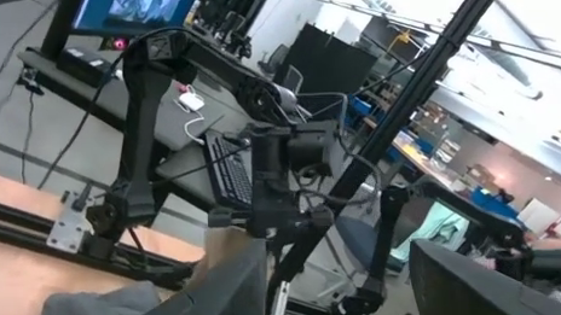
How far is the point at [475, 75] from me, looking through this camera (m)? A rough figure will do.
5.4
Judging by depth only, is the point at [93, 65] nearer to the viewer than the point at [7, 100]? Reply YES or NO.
YES.
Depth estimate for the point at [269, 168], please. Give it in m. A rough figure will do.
0.6
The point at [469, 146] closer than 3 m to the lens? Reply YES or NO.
NO.
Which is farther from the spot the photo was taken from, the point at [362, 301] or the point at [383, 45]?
point at [383, 45]
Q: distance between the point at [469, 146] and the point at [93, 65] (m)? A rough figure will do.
5.3
